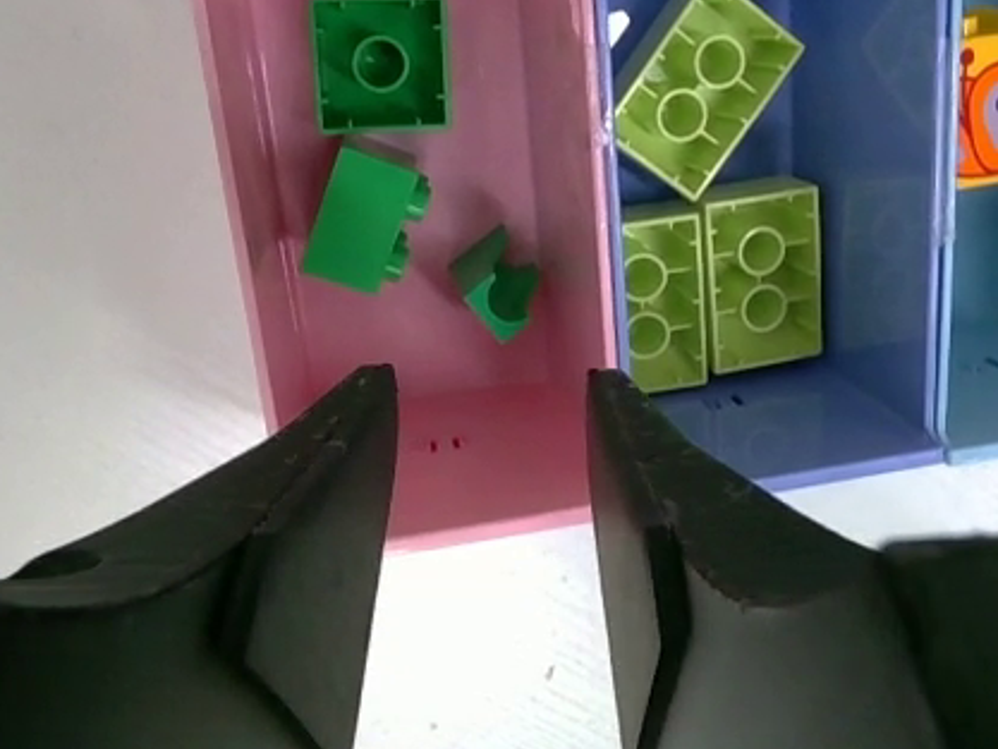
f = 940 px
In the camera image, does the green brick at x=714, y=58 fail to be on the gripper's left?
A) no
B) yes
B
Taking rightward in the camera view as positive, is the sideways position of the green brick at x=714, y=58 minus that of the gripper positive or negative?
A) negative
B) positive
B
